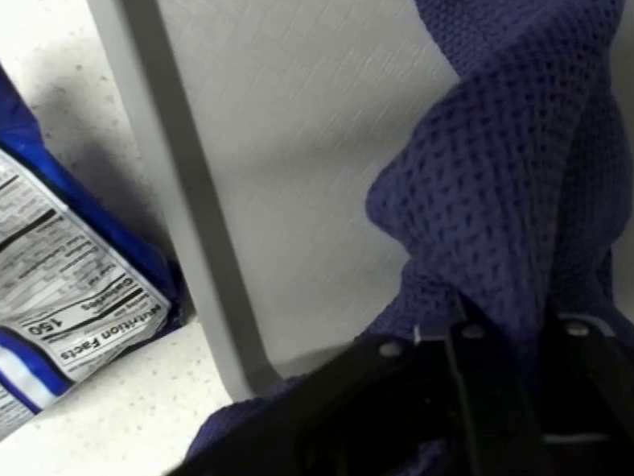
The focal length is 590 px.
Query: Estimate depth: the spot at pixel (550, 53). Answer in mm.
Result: Estimated at 138 mm.
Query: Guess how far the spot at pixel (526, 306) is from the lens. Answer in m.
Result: Roughly 0.125 m from the viewpoint.
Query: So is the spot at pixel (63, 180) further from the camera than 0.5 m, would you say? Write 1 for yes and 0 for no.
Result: 0
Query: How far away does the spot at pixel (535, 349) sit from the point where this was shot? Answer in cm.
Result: Looks like 12.4 cm.
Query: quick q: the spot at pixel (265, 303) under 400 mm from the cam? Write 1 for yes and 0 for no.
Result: 1
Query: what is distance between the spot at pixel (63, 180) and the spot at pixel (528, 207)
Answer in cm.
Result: Close to 16.0 cm.
